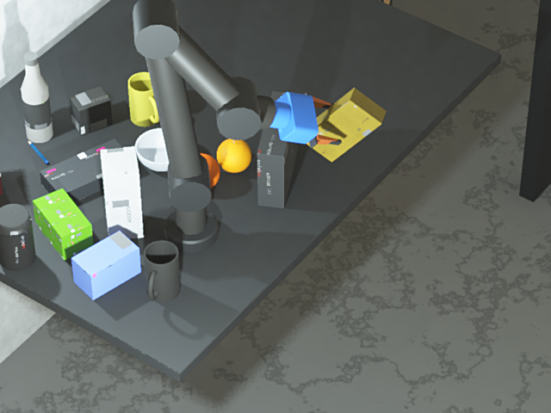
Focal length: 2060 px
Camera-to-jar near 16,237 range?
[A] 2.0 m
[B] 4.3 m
B
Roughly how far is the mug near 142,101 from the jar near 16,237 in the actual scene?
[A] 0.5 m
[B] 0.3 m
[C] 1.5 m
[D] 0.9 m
A
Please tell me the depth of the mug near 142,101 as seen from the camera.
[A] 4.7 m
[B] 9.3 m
A
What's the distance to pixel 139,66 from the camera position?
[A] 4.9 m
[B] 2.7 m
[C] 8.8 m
A
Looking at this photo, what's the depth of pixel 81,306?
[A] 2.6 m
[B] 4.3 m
B
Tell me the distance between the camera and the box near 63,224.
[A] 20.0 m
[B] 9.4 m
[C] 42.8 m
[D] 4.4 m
D
